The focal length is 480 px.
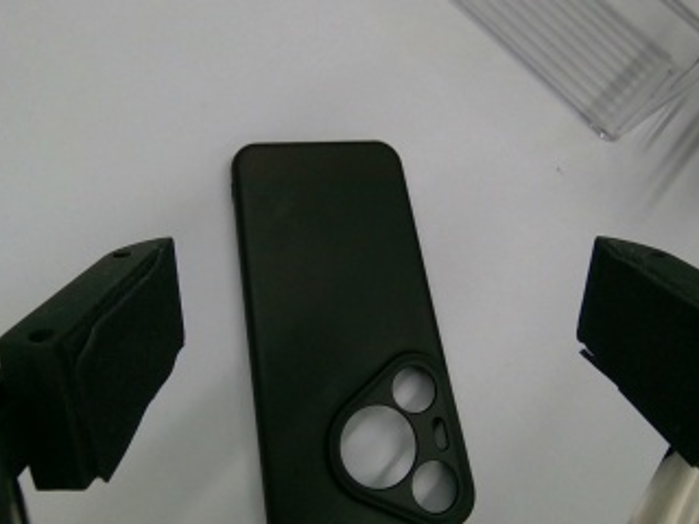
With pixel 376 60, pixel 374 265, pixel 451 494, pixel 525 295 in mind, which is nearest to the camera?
pixel 451 494

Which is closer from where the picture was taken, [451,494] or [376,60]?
[451,494]

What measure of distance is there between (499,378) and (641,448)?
0.074 meters

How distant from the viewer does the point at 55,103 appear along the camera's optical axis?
0.205 m

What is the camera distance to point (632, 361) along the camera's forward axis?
0.246 ft

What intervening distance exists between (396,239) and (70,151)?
0.143 metres

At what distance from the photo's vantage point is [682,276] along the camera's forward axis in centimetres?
6.9

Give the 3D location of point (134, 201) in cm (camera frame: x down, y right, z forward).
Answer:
(-2.5, -9.0, 19.9)

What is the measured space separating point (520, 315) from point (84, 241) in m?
0.192

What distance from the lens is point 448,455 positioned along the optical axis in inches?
7.07

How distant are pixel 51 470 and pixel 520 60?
29.4 centimetres

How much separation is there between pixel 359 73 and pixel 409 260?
0.108 m

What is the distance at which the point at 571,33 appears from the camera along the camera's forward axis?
11.45 inches

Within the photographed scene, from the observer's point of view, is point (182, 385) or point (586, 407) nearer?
point (182, 385)

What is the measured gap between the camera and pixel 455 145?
24.6 centimetres

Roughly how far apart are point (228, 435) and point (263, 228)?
8.2 cm

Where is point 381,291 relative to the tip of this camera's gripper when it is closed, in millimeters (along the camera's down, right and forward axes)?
(10, 3, 88)

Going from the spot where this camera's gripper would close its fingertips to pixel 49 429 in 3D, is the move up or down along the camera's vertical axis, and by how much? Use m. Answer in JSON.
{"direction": "down", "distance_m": 0.019}

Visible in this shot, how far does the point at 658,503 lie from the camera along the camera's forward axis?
205mm

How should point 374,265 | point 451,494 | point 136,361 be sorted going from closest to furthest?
1. point 136,361
2. point 451,494
3. point 374,265

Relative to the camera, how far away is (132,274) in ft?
0.234

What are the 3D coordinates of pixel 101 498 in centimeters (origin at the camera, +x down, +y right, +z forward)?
(8.2, -8.5, 16.2)

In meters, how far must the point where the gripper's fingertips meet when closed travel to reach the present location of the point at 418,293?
0.094

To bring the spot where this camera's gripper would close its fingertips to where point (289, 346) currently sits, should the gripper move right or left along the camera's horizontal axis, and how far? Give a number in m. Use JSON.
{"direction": "left", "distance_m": 0.034}

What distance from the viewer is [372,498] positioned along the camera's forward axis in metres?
0.169

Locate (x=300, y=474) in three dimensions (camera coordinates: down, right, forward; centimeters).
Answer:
(7.6, -1.8, 16.9)

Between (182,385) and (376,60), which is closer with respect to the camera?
(182,385)
